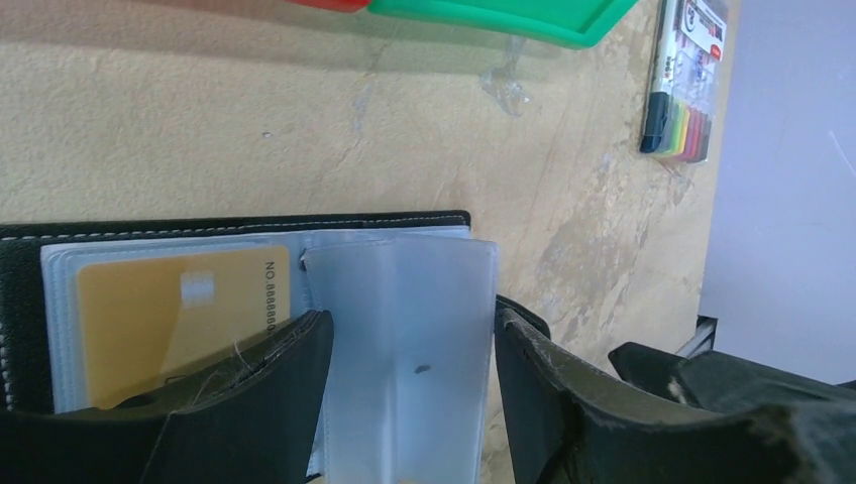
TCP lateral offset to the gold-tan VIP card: left: 2.6 inches
